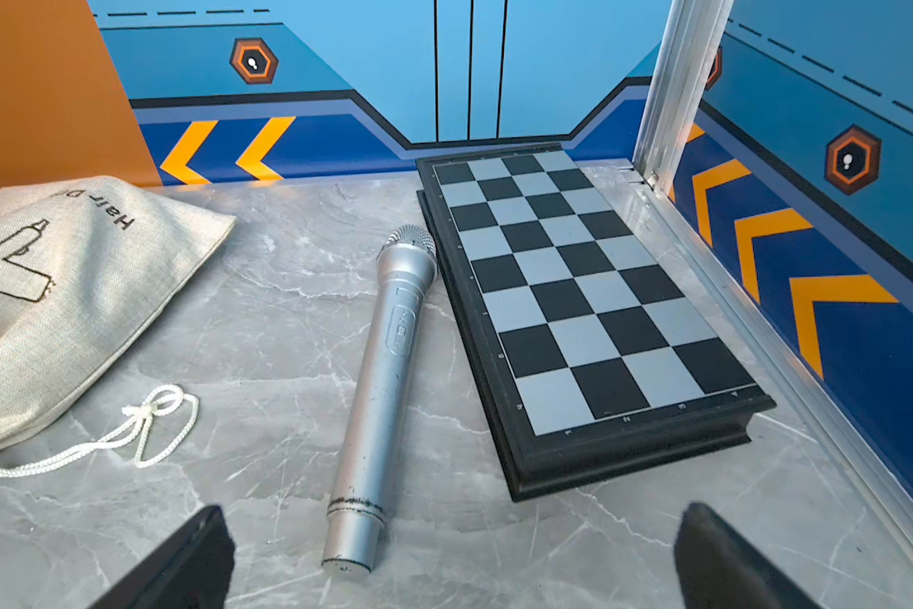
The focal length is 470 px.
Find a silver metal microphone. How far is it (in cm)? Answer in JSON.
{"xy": [358, 518], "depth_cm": 23.6}
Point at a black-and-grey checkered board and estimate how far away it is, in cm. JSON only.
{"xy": [613, 346], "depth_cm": 30.1}
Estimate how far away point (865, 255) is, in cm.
34.1
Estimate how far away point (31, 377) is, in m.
0.280
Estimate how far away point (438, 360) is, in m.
0.341
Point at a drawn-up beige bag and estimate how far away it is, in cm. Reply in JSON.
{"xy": [10, 317], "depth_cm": 29.0}
